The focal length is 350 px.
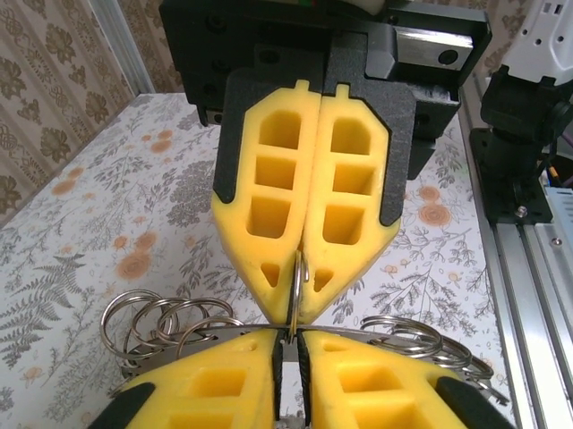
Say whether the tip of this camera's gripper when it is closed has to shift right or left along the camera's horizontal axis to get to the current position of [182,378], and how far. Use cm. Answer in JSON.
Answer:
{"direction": "left", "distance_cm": 2.2}

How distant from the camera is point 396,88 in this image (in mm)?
95

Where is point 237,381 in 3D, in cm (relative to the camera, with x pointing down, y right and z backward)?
(3.4, -1.1, -7.0)

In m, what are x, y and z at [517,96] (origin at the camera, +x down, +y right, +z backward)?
(-0.131, 0.252, -0.381)

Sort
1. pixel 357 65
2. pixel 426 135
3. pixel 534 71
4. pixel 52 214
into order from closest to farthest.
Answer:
pixel 357 65
pixel 426 135
pixel 534 71
pixel 52 214

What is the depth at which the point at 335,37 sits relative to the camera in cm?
9.8

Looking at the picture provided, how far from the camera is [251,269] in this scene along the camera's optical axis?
8.9 centimetres

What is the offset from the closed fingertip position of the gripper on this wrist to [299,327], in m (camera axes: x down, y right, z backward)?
(-0.005, 0.001, 0.003)

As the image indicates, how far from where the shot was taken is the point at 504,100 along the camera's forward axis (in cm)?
39.4

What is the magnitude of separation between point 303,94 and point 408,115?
29 mm

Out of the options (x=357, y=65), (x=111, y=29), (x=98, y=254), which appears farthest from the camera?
(x=111, y=29)

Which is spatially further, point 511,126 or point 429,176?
point 429,176

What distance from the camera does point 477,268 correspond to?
38.9cm

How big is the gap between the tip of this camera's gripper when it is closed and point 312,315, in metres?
0.011

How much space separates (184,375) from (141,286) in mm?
407

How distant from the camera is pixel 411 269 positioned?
0.400 metres

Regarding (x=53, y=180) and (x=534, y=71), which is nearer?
(x=534, y=71)

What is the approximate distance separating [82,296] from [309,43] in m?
0.452

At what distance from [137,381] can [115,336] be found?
379 millimetres

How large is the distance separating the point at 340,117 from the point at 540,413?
33.5cm

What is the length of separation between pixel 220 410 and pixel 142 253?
0.457 meters

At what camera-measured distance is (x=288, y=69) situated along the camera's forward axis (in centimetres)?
9.8

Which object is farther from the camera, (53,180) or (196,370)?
(53,180)

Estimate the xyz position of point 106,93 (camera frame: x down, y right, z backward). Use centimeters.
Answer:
(-28.0, -42.0, -79.5)

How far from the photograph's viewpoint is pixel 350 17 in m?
0.112

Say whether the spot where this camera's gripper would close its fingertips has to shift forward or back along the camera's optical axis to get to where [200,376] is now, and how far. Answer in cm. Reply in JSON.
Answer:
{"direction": "back", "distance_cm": 2.3}

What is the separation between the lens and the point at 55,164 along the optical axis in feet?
2.239
